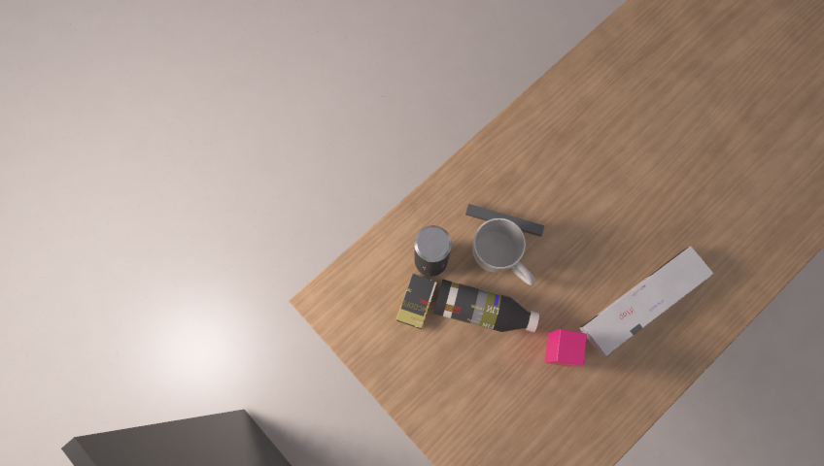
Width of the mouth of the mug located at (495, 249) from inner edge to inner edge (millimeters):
74
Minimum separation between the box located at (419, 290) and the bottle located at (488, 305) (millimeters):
7
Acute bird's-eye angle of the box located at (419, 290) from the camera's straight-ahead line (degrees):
21
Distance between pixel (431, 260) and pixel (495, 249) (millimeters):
172
